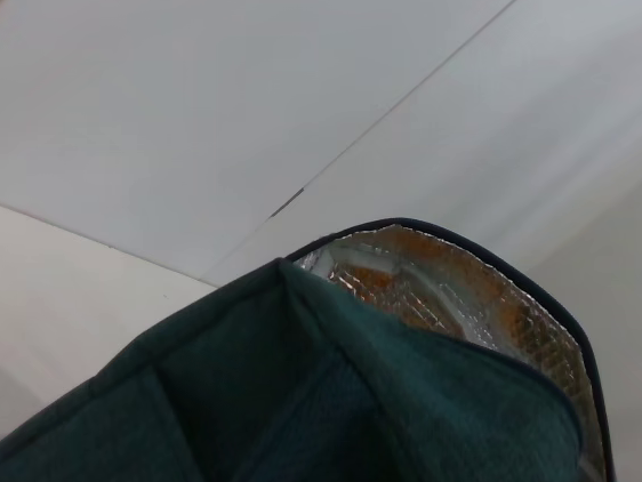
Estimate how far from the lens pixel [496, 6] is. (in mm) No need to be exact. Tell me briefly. 640 millimeters, roughly.
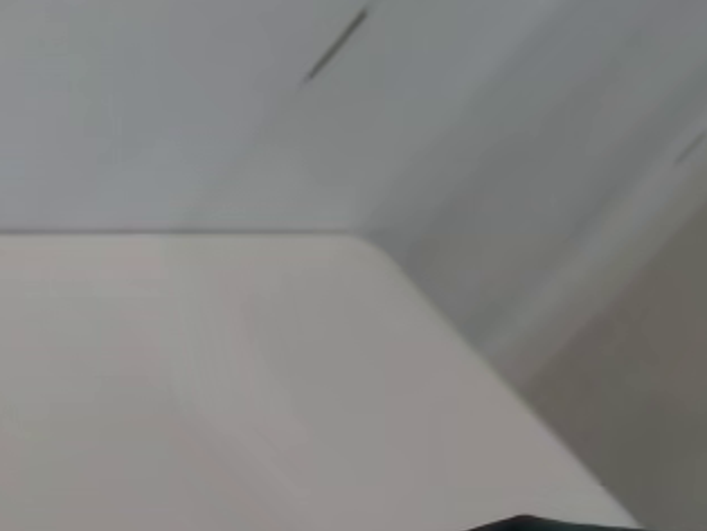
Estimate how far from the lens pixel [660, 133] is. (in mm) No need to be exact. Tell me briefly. 1143 millimeters, roughly.
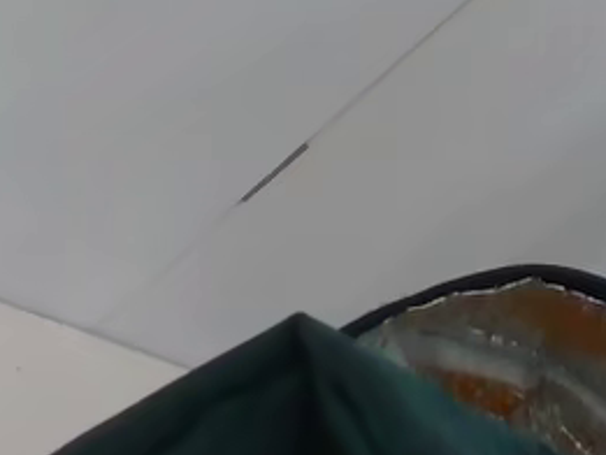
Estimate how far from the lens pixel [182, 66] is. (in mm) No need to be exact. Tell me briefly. 569 millimeters, roughly.
